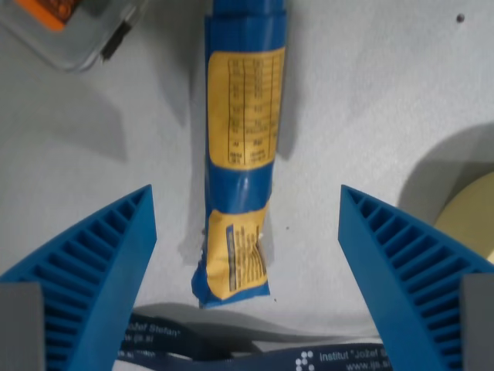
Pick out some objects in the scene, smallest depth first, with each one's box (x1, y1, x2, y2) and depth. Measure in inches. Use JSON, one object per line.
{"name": "blue and yellow tube", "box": [192, 0, 287, 306], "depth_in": 7.2}
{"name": "clear plastic box", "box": [0, 0, 147, 71], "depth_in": 7.9}
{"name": "yellow round object", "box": [435, 173, 494, 263], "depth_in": 9.0}
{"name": "dark blue lanyard", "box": [118, 315, 392, 371], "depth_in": 10.4}

